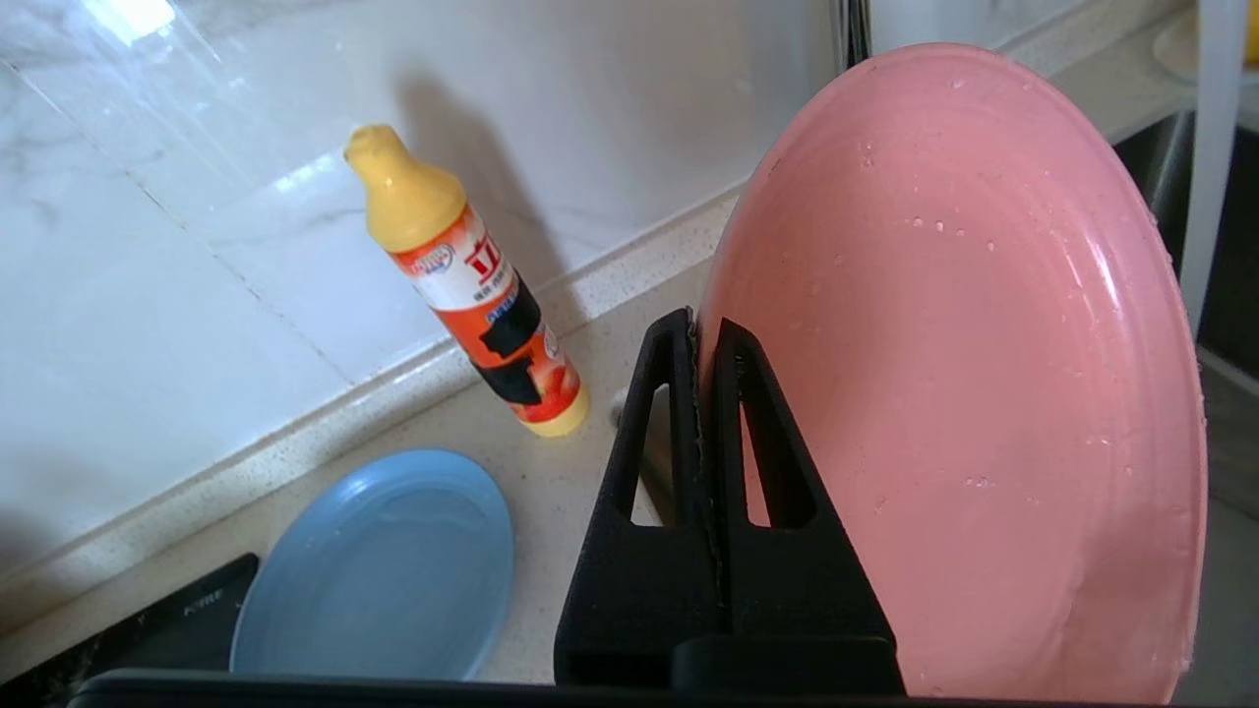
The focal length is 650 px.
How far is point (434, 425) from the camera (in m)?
0.541
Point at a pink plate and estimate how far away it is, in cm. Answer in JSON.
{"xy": [960, 373], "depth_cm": 19.7}
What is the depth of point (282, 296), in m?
0.471
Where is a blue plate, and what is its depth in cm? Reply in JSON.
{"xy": [378, 565], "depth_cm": 45.9}
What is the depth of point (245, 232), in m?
0.439
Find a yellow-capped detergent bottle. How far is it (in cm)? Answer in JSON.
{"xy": [472, 290], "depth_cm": 40.2}
